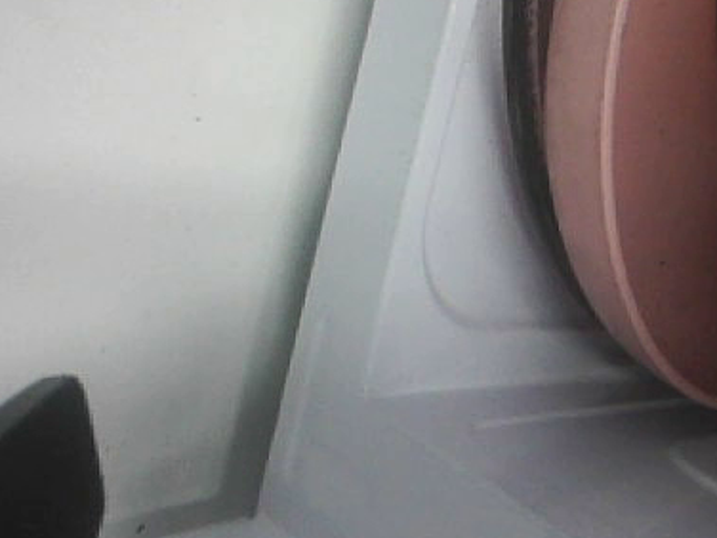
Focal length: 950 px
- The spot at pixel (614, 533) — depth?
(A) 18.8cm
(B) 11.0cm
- A
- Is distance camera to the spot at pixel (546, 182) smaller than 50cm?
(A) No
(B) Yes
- B
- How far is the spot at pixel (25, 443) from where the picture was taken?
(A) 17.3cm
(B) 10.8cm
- B
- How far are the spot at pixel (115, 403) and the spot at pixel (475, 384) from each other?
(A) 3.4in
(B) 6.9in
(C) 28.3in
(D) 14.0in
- A
